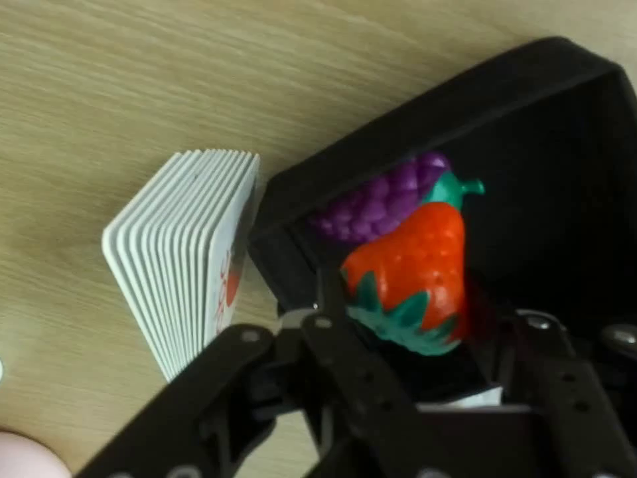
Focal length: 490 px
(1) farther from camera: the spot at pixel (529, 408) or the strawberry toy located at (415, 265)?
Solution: The strawberry toy located at (415, 265), by depth.
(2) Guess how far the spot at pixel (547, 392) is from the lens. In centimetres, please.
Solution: 9.2 cm, roughly.
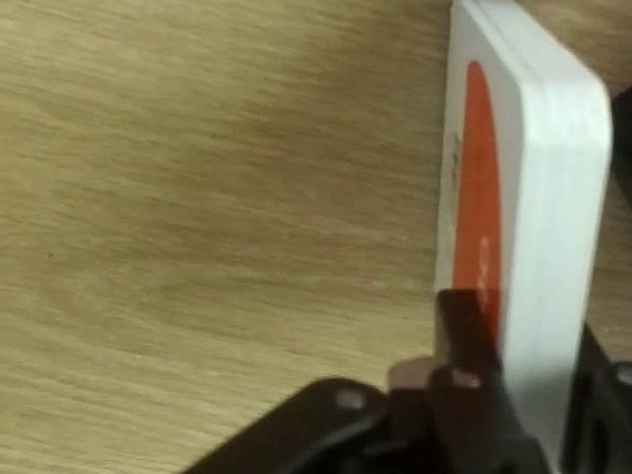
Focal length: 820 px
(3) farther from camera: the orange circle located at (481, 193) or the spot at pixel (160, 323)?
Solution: The spot at pixel (160, 323), by depth.
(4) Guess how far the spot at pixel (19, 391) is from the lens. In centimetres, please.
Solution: 24.9 cm, roughly.
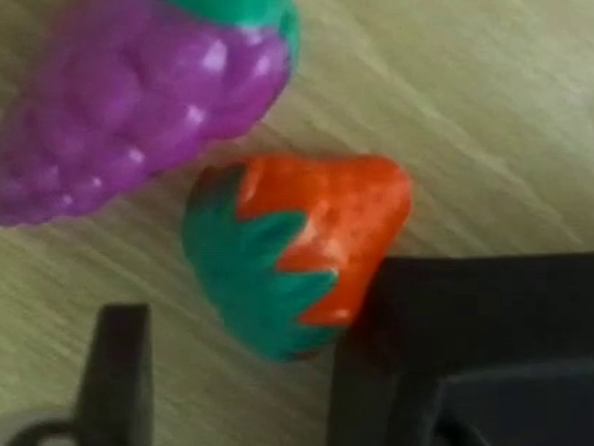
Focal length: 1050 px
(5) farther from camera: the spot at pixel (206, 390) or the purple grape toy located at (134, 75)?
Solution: The spot at pixel (206, 390), by depth.
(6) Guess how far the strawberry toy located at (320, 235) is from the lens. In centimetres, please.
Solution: 20.4 cm, roughly.
